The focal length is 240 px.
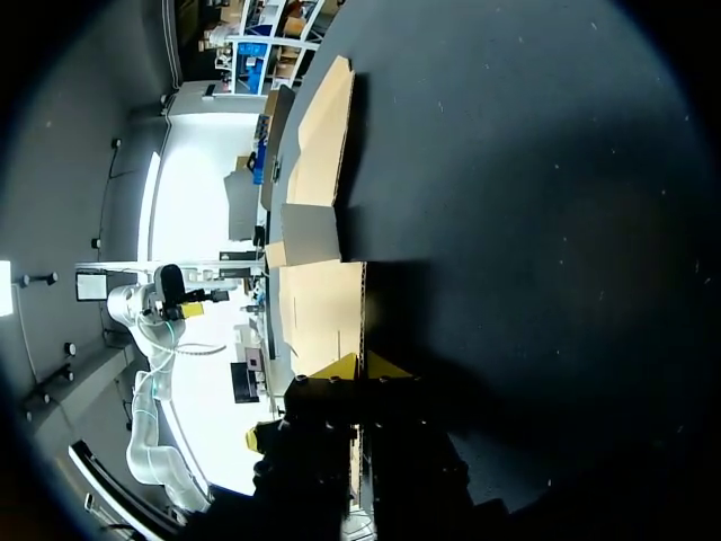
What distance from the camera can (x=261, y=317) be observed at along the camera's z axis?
73.25 inches

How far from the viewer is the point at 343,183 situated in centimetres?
16.8

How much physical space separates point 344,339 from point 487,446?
115 millimetres

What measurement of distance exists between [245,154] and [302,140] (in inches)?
136.52

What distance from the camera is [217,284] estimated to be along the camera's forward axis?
1547mm

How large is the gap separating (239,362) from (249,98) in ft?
12.923

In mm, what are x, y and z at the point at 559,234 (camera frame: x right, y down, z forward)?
(48, -9, 43)

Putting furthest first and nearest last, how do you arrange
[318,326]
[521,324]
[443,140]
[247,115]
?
1. [247,115]
2. [318,326]
3. [443,140]
4. [521,324]

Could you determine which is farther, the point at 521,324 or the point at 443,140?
the point at 443,140

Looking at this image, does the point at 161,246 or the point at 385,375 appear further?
the point at 161,246

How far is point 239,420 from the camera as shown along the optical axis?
2512mm

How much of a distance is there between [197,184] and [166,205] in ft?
1.942

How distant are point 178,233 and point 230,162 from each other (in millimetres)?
1284

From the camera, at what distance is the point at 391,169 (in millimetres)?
111

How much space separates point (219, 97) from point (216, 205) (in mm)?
1776

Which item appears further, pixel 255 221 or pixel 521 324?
pixel 255 221

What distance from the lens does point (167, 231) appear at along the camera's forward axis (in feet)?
8.272

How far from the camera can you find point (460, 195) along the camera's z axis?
73 mm

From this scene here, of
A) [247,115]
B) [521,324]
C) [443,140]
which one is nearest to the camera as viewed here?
[521,324]

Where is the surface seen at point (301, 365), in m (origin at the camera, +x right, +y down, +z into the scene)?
(-0.079, 0.122, 0.282)

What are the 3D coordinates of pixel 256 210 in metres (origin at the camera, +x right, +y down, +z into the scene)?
(-1.406, -0.800, 2.847)

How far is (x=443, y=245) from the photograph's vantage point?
0.267 feet

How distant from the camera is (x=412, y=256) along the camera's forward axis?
9.7cm
